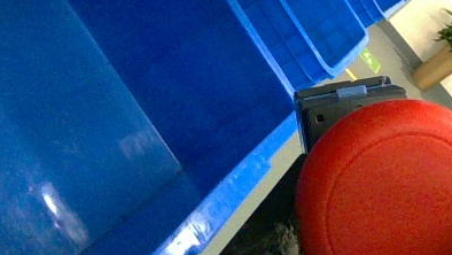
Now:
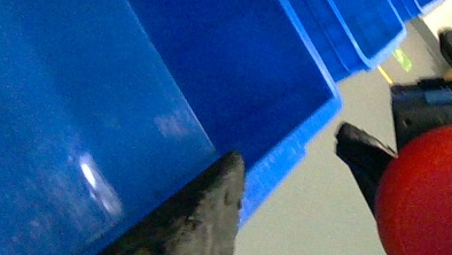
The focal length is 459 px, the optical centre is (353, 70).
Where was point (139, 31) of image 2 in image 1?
[97, 54]
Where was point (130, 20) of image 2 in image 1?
[87, 43]
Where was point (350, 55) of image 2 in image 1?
[313, 65]
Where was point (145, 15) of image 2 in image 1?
[102, 38]
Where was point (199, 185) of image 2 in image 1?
on the gripper
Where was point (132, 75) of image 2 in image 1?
[92, 99]
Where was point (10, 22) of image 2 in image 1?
out of view
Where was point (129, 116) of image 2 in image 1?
[91, 141]
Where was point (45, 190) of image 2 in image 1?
[5, 223]
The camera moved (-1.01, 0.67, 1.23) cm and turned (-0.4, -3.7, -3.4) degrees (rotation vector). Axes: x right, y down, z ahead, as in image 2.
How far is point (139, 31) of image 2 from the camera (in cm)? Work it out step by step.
Same point in image 1: (97, 54)
Lens distortion: small
With the camera's turn undone = (97, 54) rotated by (0.4, 3.7, 3.4) degrees = (136, 38)
Shift in y = 38 - 31 = 7 px, too small to triangulate
Depth ≈ 50.6 cm
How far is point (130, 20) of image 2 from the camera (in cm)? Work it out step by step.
Same point in image 1: (87, 43)
Lens distortion: small
With the camera's turn undone = (87, 43) rotated by (0.4, 3.7, 3.4) degrees = (127, 26)
Shift in y = 26 - 20 = 6 px, too small to triangulate
Depth ≈ 50.2 cm
